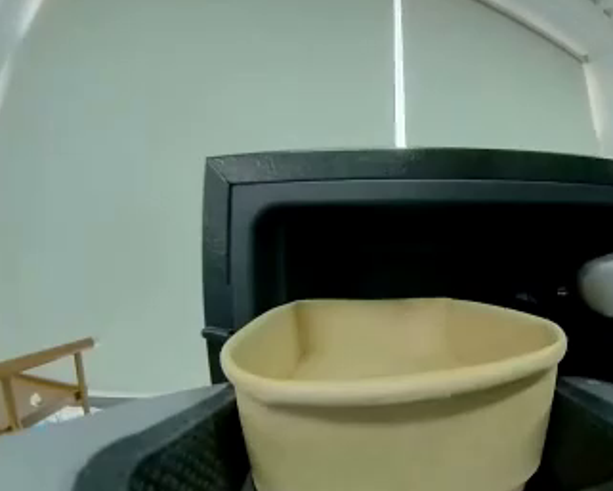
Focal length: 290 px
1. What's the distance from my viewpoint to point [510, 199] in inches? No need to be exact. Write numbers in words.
five inches
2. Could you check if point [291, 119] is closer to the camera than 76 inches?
yes
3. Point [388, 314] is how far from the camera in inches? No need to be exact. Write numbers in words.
six inches
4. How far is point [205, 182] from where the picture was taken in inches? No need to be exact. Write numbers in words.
seven inches
